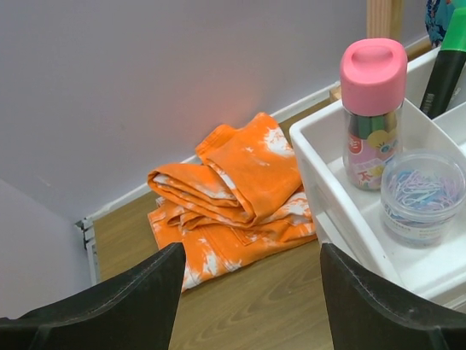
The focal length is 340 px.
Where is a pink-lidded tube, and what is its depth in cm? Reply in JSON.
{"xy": [375, 63], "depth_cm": 20.9}
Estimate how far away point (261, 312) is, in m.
0.482
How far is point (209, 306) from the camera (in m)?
0.506
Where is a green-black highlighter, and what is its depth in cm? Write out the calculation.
Pixel: (460, 36)
Opposite edges: (437, 55), (463, 65)
Apparent span = √((463 − 437)² + (65 − 55)²) = 28 px
Actual span ≈ 2.2 cm
Distance from the camera = focal length × actual span / apparent span = 340 × 2.2 / 28 = 26.7 cm
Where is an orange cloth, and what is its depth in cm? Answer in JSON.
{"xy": [235, 208], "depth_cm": 52.3}
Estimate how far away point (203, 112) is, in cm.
62.8
